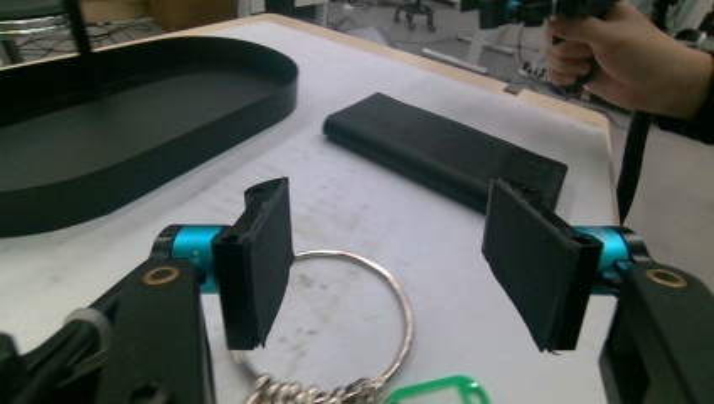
| lens-to-point (x=337, y=152) distance (centimetres) | 30 |
| point (x=337, y=152) ↔ point (x=460, y=276) distance (centimetres) | 14 |
| point (x=460, y=276) distance from lens (centimetres) | 22 |
| distance camera to point (x=76, y=159) (centimetres) | 25 |
| point (x=376, y=21) distance from lens (centimetres) | 308 |
